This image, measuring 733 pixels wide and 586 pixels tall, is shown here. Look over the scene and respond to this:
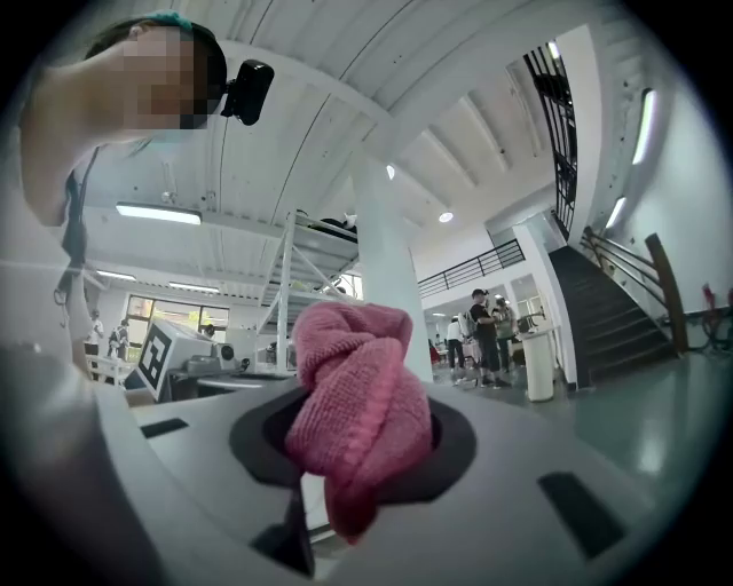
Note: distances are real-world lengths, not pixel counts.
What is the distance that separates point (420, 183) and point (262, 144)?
547.0 cm

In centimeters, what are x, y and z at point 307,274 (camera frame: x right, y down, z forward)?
(-50.7, -16.0, 155.9)

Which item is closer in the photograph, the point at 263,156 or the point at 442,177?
the point at 263,156

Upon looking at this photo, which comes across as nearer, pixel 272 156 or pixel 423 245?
pixel 272 156

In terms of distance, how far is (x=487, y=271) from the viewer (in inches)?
208.53

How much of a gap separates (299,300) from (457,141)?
239.87 inches

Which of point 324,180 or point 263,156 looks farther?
point 324,180

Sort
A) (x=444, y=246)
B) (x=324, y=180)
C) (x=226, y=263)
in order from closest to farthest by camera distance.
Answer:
(x=324, y=180) → (x=226, y=263) → (x=444, y=246)

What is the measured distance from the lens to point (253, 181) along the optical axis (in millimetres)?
1516

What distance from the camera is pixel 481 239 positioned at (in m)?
5.562

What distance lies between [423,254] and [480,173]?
4.030 m

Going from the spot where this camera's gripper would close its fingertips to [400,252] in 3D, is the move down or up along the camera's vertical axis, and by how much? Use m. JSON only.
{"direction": "up", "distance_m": 0.289}

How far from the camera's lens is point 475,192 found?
5.505 m

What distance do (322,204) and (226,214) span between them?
4.371 ft

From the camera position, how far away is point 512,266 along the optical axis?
4603mm

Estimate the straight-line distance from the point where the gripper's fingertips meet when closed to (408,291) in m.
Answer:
0.891

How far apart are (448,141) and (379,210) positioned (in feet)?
17.287

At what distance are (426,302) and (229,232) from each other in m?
6.978

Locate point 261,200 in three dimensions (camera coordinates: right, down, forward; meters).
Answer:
(-1.217, -1.099, 1.787)

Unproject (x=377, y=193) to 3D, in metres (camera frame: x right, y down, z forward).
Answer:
(0.103, -0.663, 1.082)

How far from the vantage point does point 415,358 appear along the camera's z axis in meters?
0.858

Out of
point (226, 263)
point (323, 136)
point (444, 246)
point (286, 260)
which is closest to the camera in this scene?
point (286, 260)

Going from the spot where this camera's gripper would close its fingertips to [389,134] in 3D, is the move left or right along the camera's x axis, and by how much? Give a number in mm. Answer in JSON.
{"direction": "right", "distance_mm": 236}

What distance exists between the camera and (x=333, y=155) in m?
1.408

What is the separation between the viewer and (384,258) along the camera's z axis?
92.4 centimetres

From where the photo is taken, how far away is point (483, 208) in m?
5.340

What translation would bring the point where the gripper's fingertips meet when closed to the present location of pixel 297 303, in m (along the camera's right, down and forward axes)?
(-0.375, 0.021, 0.873)
